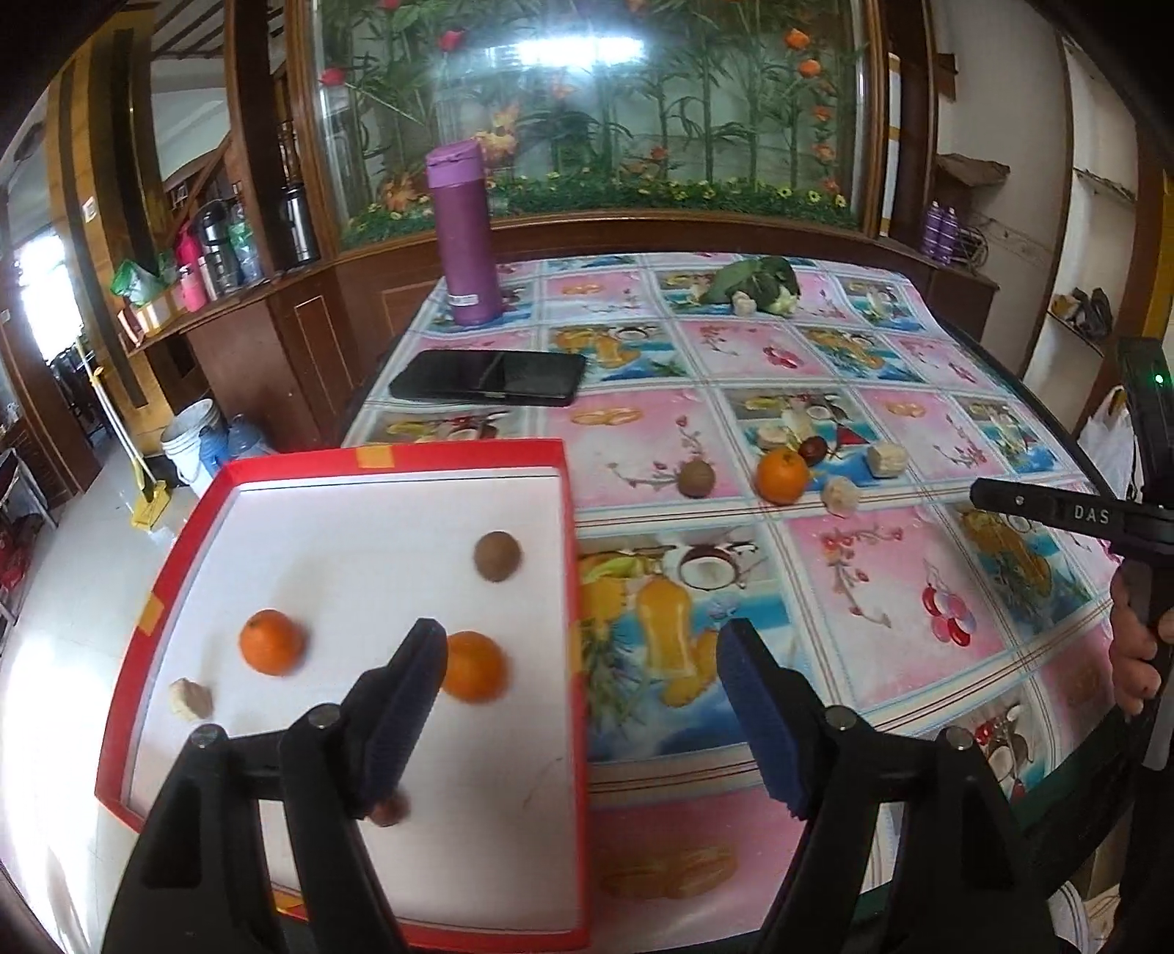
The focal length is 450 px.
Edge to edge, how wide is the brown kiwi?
I'd put it at 2.6cm.
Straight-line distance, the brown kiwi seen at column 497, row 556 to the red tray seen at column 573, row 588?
Around 4.6cm, point to point.
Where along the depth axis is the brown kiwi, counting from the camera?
Its depth is about 22.4cm.
